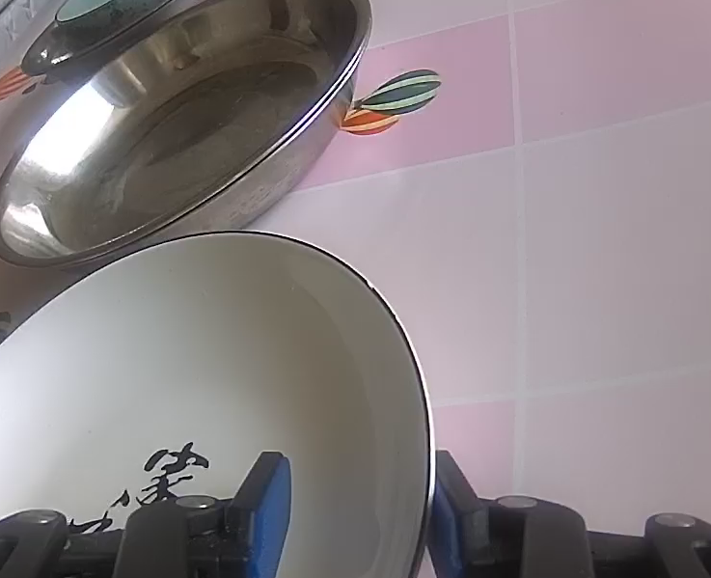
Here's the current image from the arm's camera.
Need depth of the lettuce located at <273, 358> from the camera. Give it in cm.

No lettuce in view

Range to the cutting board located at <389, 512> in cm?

Cutting board not found

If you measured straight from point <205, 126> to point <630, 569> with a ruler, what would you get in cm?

30.3

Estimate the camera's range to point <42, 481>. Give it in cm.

19.4

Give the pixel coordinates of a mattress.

Mattress not found

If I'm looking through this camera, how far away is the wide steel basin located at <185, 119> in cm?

35.1

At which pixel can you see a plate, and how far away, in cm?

<166, 389>, 19.6 cm

